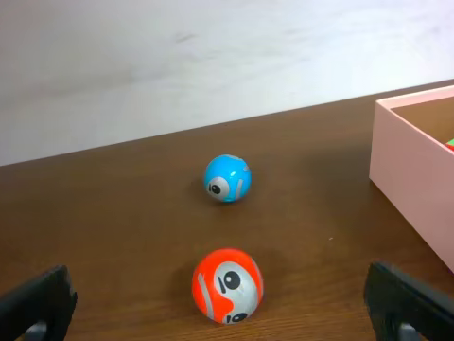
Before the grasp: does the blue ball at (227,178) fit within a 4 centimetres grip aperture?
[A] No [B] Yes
[A] No
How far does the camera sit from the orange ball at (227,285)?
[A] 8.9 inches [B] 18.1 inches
[A] 8.9 inches
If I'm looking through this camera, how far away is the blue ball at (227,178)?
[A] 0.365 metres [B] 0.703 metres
[A] 0.365 metres
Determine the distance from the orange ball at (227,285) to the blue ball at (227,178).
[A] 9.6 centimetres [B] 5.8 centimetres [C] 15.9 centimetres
[C] 15.9 centimetres
